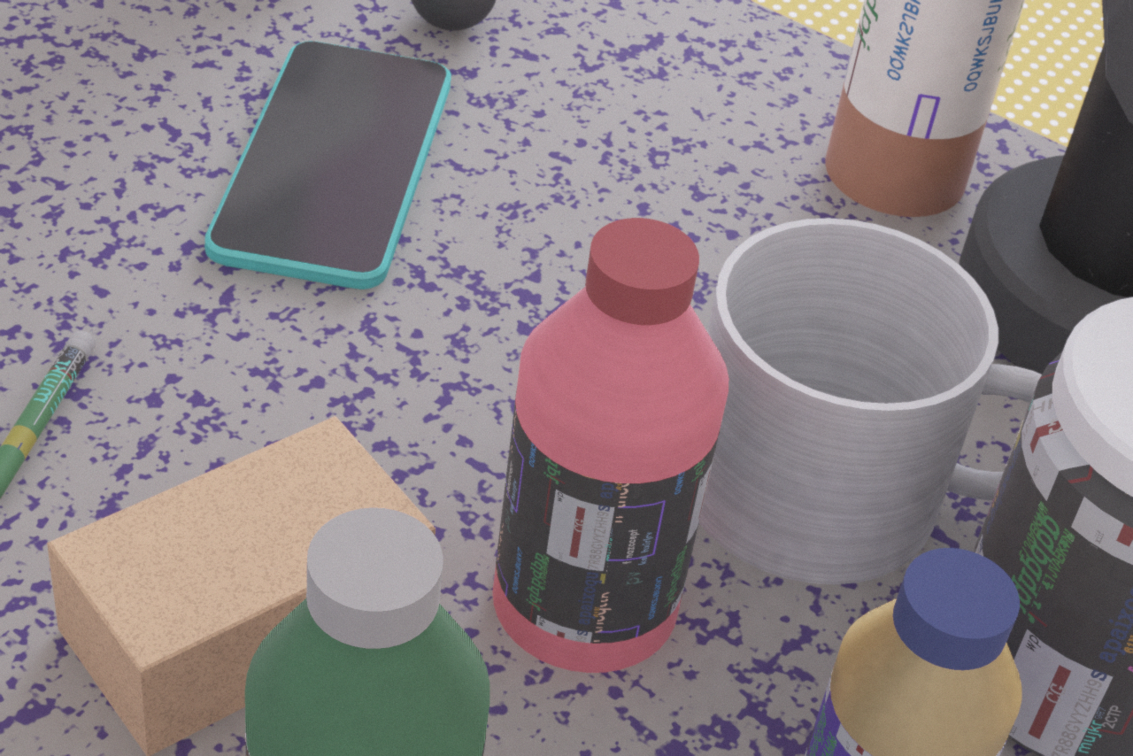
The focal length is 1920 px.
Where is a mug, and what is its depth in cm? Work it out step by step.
Pixel: (855, 341)
Edges: (864, 580), (879, 226)
Size in the image = √((879 - 864)² + (580 - 226)²) = 354 px
Actual size ≈ 11.9 cm
Depth = focal length × actual size / size in the image = 1920 × 11.9 / 354 = 64.5 cm
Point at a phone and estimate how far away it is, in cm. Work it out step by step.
Pixel: (331, 166)
Edges: (251, 137), (414, 192)
Size in the image = √((414 - 251)² + (192 - 137)²) = 172 px
Actual size ≈ 7.2 cm
Depth = focal length × actual size / size in the image = 1920 × 7.2 / 172 = 80.4 cm
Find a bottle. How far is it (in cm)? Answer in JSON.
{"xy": [927, 667], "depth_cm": 49.3}
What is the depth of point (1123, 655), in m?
0.550
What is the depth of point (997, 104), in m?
2.189
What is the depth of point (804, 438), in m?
0.596
